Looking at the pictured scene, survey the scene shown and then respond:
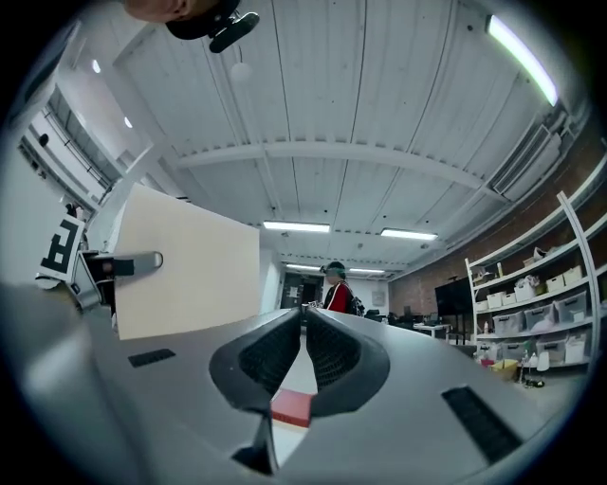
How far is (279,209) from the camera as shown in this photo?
2.762m

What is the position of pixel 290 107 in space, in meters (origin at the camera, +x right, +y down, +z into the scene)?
(-0.140, -1.383, 1.176)

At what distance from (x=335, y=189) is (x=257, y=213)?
1.720 metres

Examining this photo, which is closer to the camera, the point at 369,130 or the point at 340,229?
the point at 369,130

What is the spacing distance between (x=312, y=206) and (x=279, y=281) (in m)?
3.309

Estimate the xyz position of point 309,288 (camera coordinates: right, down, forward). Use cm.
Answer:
(19.0, 167.4, 479.3)

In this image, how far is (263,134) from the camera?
148.5cm

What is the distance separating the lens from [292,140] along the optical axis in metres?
1.536

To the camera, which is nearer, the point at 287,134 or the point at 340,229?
the point at 287,134

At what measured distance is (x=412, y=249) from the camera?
11.573 feet

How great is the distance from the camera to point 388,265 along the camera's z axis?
15.422 ft

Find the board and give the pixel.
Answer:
(190, 270)

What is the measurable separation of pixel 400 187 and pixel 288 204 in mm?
1909

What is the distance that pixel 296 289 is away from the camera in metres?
4.845

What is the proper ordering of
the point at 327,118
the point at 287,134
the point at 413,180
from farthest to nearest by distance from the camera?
the point at 413,180 > the point at 287,134 > the point at 327,118

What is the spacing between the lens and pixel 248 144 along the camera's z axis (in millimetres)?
1594

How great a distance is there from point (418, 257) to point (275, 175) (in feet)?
15.619

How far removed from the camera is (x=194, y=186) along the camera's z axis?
87.27 inches
